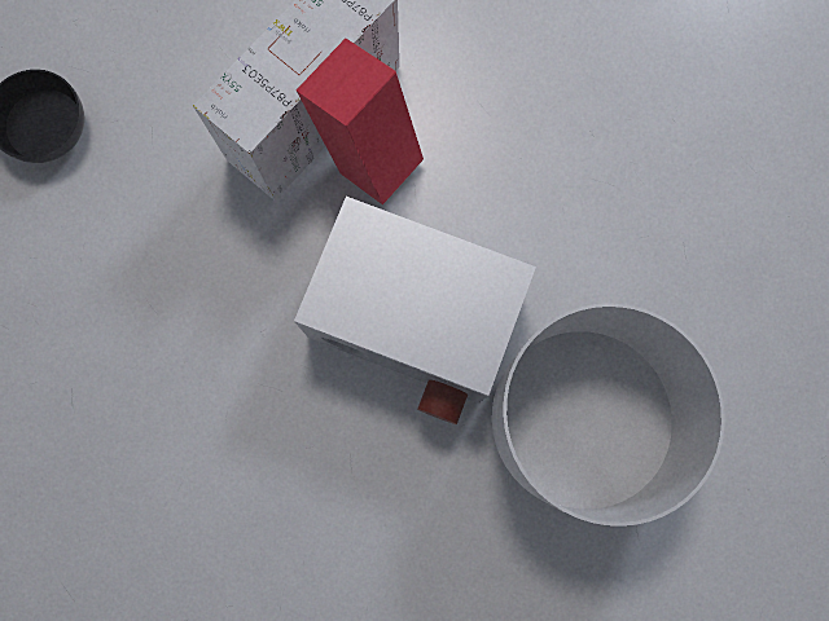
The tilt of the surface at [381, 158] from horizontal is 77 degrees.
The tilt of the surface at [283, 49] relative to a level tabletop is 0 degrees.
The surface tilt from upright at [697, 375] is 1 degree.
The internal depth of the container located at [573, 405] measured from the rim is 7.3cm.
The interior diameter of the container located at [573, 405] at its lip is 10.9cm.
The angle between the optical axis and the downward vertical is 10 degrees.
